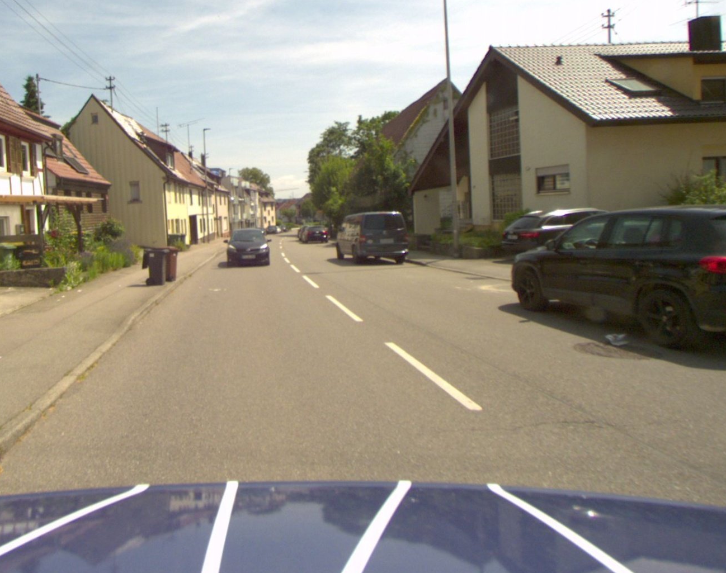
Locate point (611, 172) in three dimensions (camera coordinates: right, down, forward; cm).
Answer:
(780, -389, 1910)

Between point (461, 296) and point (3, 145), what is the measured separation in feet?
46.3

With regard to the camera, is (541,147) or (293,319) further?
(541,147)

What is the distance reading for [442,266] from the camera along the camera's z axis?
18.6 m

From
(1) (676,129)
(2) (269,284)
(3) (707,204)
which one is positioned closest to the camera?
(2) (269,284)

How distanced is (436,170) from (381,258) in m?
10.9

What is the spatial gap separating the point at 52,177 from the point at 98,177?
672cm

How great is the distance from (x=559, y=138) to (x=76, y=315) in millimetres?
17491

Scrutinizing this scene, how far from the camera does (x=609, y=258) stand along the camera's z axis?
25.5 feet

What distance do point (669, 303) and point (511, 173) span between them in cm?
1688

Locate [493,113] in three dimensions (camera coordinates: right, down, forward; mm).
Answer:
(5403, -7613, 23670)

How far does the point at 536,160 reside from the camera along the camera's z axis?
2111 centimetres

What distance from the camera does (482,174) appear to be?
2473 centimetres

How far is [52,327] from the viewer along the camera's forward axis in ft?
23.9

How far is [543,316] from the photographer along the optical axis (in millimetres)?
9208

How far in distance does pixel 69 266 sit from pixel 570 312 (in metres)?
11.3

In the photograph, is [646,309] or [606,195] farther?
[606,195]

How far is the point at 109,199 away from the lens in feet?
81.3

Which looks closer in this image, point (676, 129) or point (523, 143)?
point (676, 129)

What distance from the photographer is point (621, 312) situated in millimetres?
7547

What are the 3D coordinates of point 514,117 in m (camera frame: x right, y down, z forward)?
(5.97, -7.08, 22.62)

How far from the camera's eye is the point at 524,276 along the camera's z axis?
31.6 ft

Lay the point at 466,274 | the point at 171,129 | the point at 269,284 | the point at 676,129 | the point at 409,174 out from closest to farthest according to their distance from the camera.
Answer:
the point at 269,284, the point at 466,274, the point at 676,129, the point at 409,174, the point at 171,129
